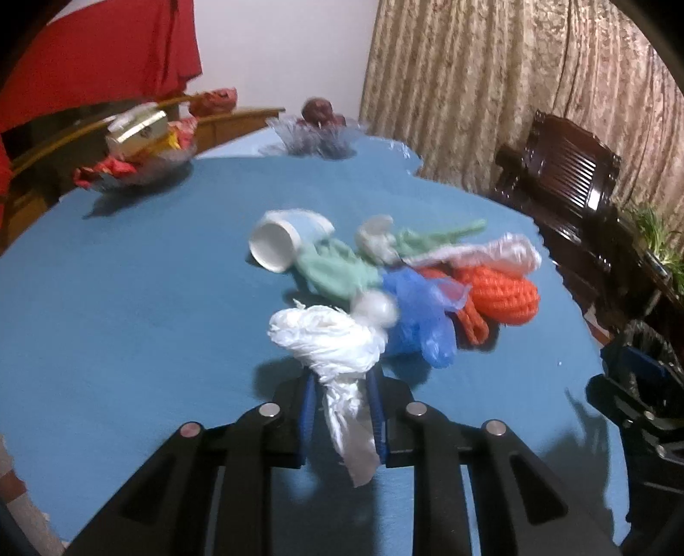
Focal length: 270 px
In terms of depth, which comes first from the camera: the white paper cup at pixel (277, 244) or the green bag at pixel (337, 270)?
green bag
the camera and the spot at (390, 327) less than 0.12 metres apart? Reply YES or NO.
NO
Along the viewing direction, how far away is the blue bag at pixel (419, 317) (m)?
0.167
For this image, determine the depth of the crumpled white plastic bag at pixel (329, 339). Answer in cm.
10.6
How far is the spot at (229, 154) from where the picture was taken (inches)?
24.0
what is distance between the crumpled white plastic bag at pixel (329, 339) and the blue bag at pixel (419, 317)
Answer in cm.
8.3
